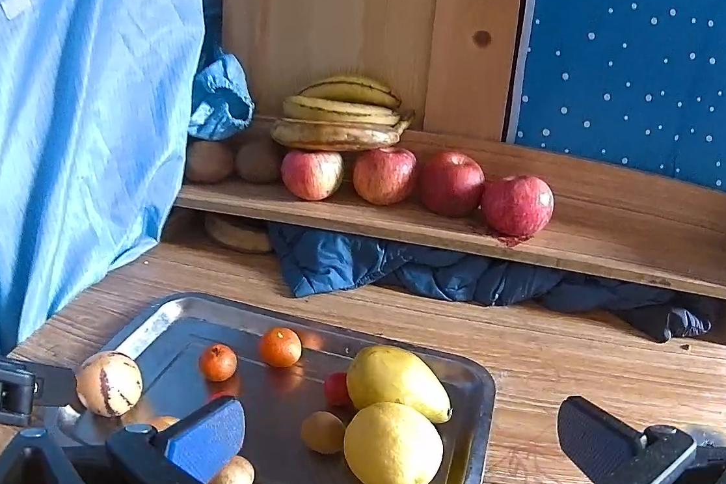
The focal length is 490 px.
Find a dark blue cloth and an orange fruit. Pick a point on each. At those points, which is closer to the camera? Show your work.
Dark blue cloth: pixel (317, 262), depth ≈ 46.9 cm
Orange fruit: pixel (281, 345), depth ≈ 36.2 cm
Compare the depths: 36.2 < 46.9
Closer to the camera: orange fruit
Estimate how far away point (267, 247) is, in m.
0.520
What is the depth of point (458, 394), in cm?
36.2
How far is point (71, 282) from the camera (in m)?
0.406
